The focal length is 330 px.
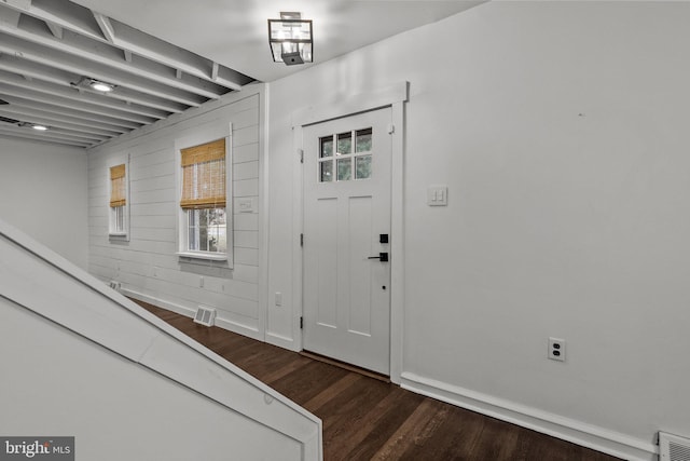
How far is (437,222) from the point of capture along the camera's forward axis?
2.35 m

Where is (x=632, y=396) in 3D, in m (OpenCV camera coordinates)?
(1.55, 0.89, 1.76)

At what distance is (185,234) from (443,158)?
3548mm

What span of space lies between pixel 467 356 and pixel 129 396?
7.02 ft

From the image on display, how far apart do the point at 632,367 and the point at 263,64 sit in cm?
345

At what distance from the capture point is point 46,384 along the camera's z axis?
0.48 metres

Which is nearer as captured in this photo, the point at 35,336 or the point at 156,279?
the point at 35,336

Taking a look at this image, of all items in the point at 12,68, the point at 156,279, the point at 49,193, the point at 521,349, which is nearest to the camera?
the point at 521,349

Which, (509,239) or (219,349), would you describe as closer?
(509,239)

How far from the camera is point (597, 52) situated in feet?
5.98

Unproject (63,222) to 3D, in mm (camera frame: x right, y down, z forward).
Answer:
(-5192, -139, 6035)

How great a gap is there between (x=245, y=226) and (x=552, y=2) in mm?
3156

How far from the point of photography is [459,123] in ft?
7.40

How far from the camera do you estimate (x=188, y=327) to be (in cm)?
385

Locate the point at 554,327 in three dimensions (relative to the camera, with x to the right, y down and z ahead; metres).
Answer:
(1.25, 0.58, 1.96)

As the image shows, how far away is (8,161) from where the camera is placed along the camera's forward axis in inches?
214

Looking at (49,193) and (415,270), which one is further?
(49,193)

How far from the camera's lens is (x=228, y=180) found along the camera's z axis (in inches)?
148

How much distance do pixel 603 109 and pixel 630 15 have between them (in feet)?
1.59

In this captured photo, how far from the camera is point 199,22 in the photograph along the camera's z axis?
237cm

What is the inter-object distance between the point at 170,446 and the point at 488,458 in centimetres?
175

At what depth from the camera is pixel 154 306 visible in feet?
15.7

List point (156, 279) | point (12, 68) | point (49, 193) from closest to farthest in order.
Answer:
1. point (12, 68)
2. point (156, 279)
3. point (49, 193)
